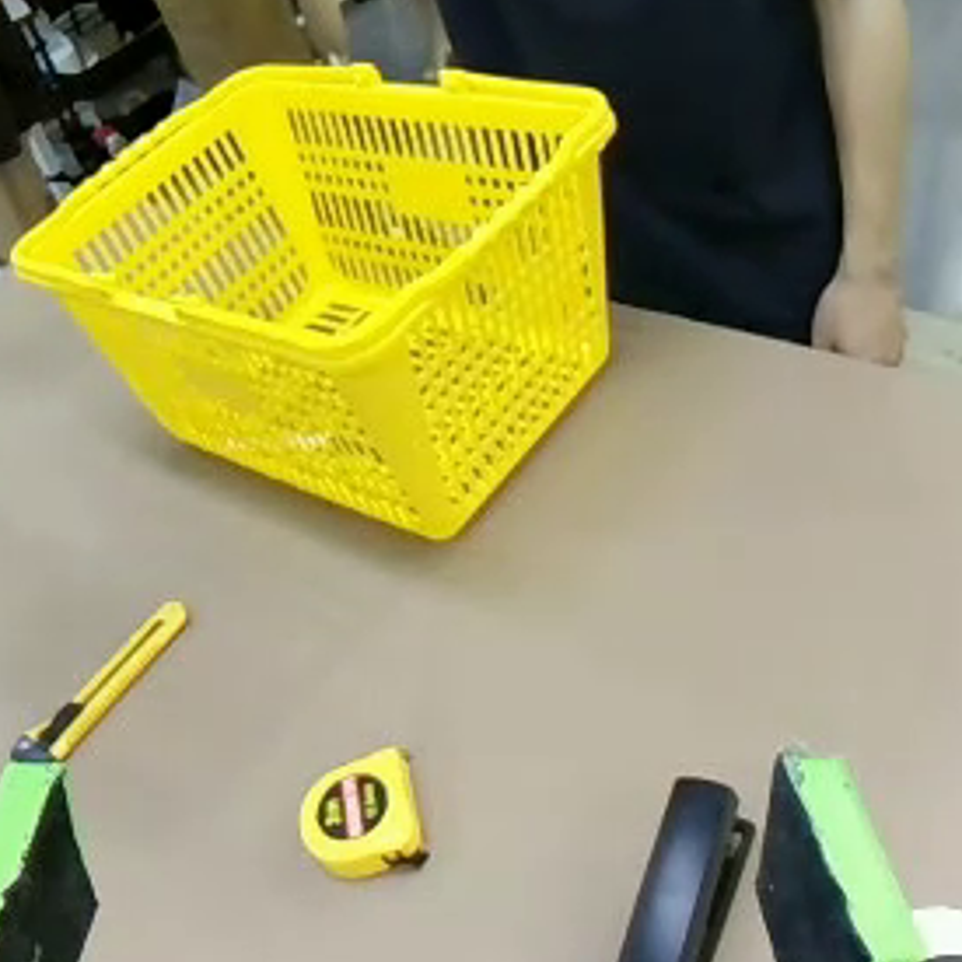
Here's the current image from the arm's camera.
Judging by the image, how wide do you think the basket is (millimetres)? 378 millimetres.
